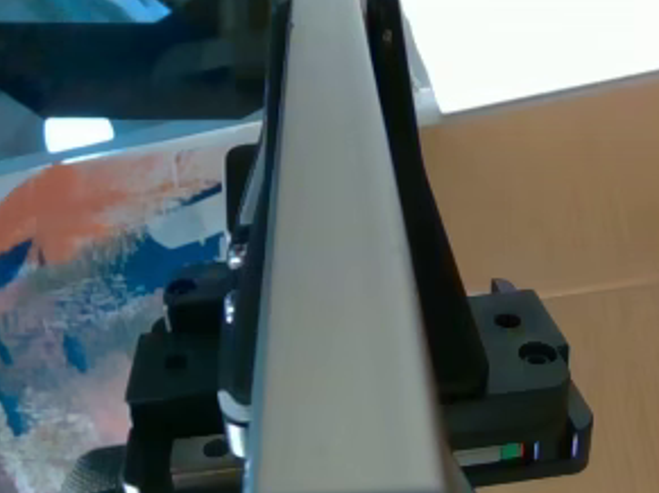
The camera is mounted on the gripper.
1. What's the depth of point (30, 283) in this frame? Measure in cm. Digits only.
90.2
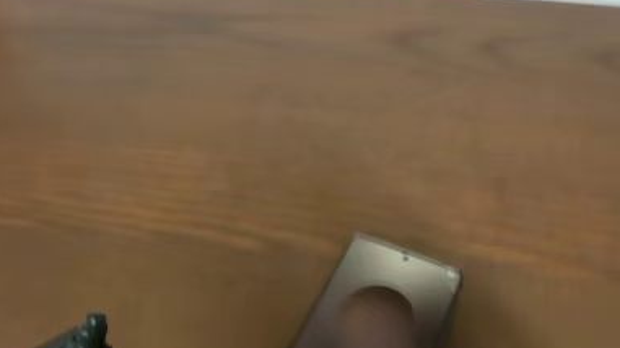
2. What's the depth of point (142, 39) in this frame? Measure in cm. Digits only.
52.9
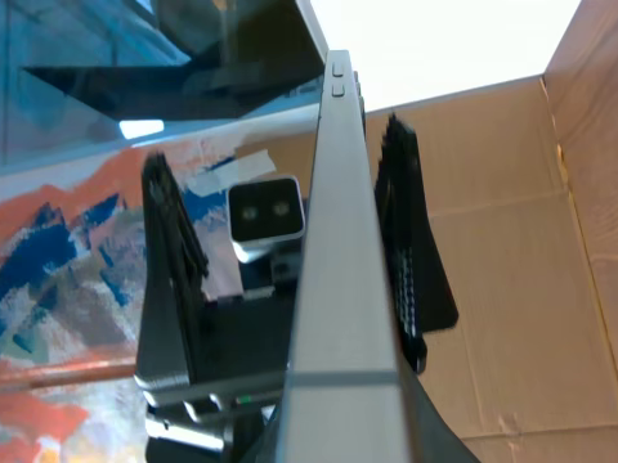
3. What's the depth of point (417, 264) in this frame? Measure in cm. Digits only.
14.6
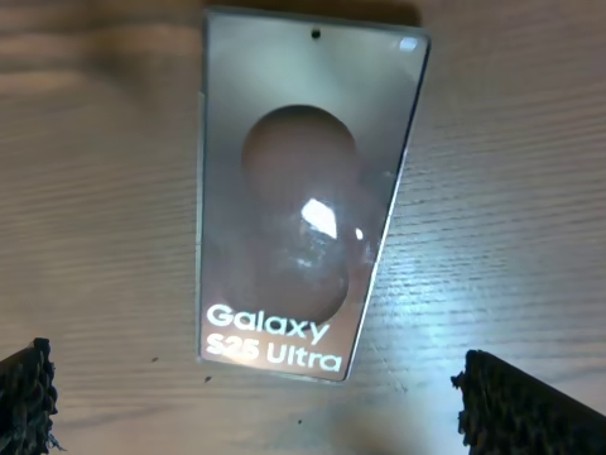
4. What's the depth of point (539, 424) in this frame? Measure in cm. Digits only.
7.5
